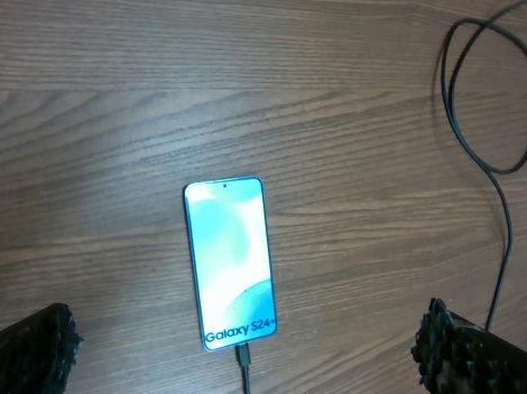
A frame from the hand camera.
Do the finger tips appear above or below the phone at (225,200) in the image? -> below
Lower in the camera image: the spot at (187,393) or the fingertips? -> the spot at (187,393)
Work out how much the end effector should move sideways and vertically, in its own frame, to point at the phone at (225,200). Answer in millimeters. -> left: 25 millimeters and down: 80 millimeters
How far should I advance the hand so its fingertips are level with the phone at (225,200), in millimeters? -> about 231 millimeters
